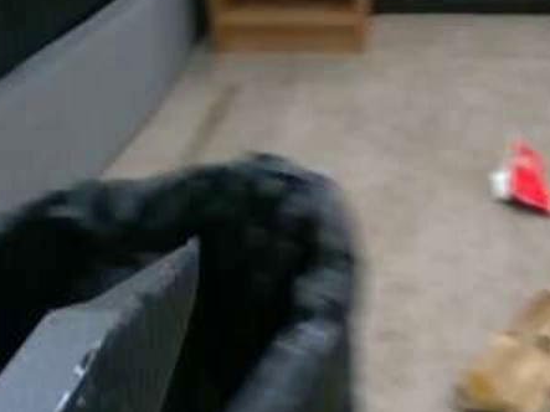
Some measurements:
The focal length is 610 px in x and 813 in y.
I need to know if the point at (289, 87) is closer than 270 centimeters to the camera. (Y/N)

Y

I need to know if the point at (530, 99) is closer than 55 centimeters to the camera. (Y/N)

N

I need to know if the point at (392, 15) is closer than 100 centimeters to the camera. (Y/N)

N

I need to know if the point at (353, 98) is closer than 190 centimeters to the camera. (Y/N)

Y

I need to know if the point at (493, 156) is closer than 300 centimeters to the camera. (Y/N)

Y

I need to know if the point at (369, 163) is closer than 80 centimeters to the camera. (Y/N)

N

